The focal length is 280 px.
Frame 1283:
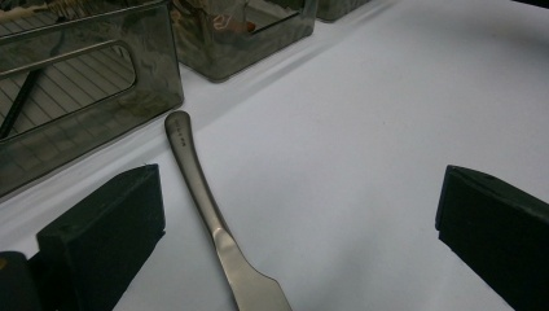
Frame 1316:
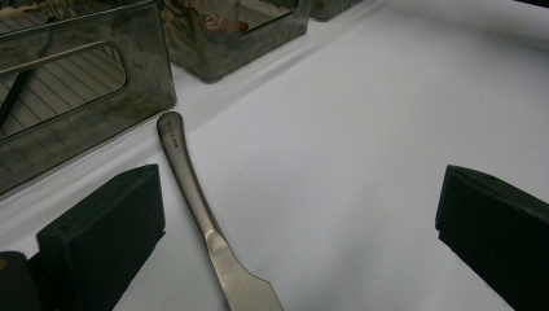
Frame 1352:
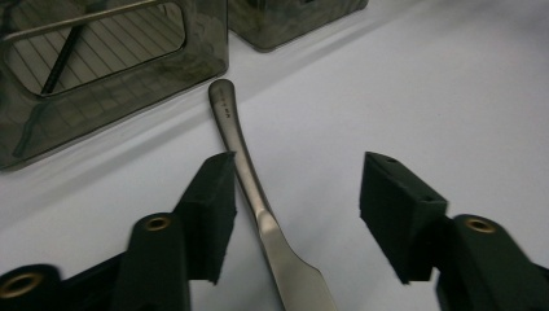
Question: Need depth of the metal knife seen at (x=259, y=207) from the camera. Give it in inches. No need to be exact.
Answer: 6 inches

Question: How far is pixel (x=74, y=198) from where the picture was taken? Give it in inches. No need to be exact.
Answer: 5 inches

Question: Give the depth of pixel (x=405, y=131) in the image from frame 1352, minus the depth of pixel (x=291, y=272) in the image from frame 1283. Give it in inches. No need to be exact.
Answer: 2 inches

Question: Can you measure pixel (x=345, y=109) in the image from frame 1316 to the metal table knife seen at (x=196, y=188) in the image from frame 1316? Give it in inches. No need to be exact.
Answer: 5 inches

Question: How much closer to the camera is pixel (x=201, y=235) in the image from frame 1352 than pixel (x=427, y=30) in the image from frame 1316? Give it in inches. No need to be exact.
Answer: 11 inches

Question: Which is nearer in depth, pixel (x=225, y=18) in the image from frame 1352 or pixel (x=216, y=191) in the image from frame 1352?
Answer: pixel (x=216, y=191) in the image from frame 1352

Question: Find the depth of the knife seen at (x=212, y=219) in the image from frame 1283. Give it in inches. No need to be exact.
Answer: 6 inches

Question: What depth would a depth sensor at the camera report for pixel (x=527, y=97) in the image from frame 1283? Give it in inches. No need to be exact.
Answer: 10 inches

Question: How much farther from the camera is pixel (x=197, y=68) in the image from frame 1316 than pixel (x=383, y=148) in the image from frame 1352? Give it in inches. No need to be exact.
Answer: 2 inches

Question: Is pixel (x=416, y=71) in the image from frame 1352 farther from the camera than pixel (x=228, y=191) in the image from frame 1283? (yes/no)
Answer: yes

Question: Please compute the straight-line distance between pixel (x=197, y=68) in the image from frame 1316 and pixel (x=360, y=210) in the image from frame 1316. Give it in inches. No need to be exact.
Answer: 7 inches

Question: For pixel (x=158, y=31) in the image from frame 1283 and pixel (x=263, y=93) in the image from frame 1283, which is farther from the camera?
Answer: pixel (x=263, y=93) in the image from frame 1283

